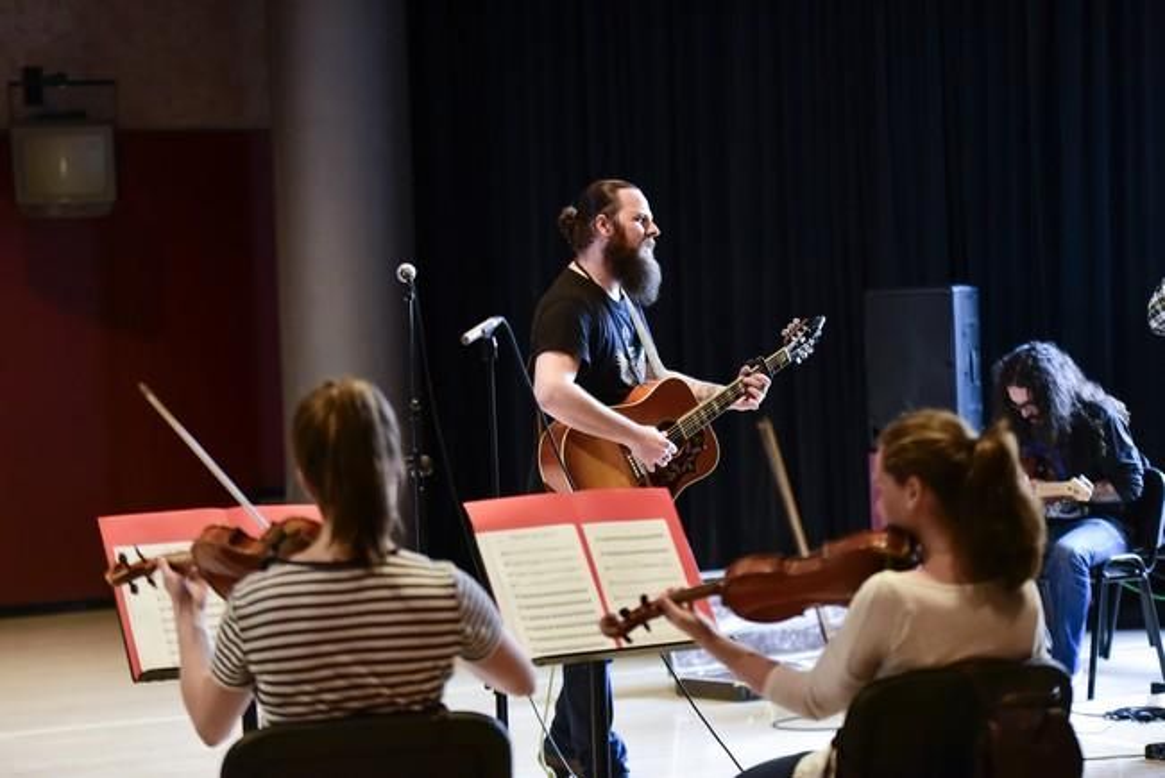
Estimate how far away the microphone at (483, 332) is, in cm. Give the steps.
Edges: (462, 344), (505, 318)
Physical size across the line of sight ≈ 12.8 cm
Apparent size = sqrt((505 - 462)^2 + (344 - 318)^2) = 50 px
Focal length ≈ 2870 px
Distance = focal length * physical size / apparent size = 2870 * 12.8 / 50 = 734.7 cm
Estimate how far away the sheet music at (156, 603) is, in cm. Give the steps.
Edges: (170, 542), (170, 669)
Physical size across the line of sight ≈ 25.1 cm
Apparent size = 669 - 542 = 127 px
Distance = focal length * physical size / apparent size = 2870 * 25.1 / 127 = 567.2 cm
